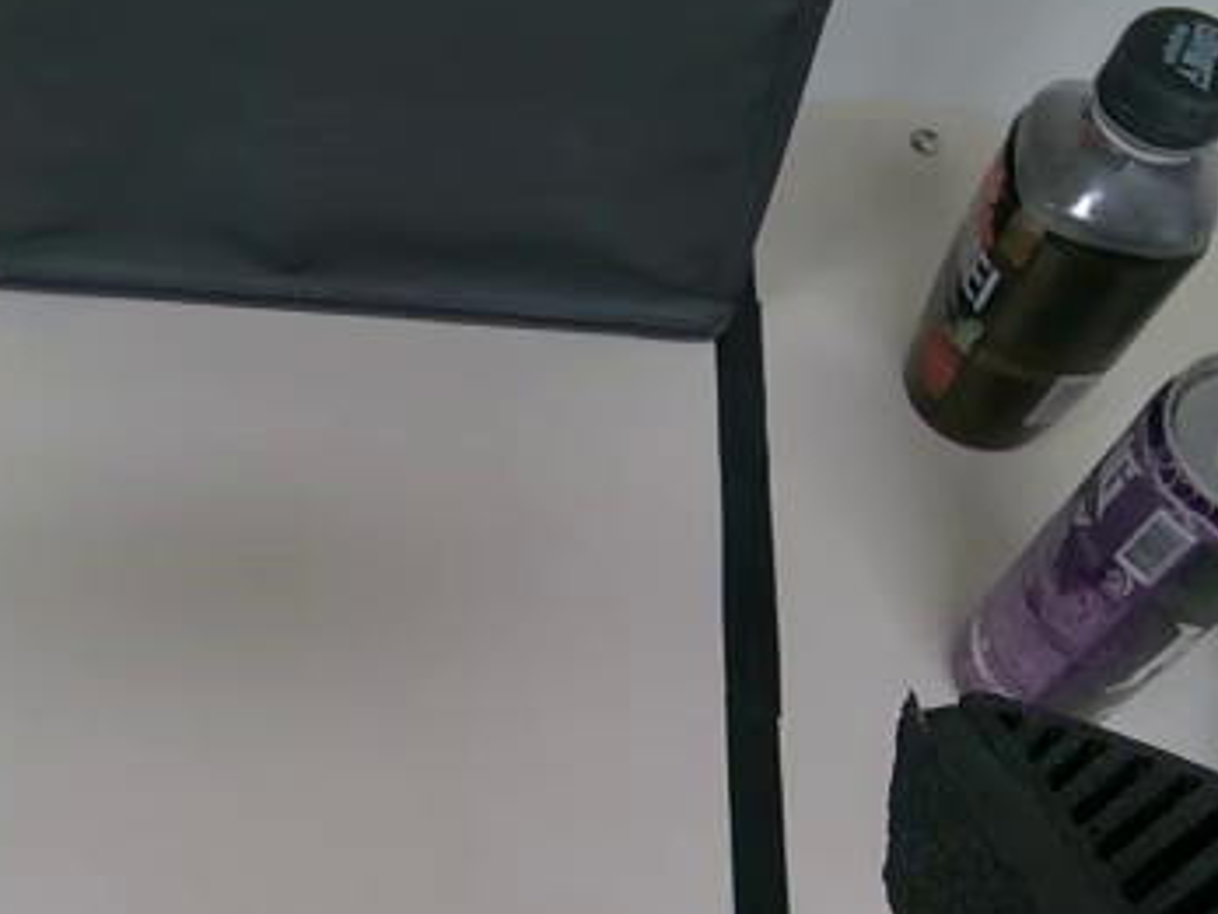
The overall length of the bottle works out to 164 millimeters.
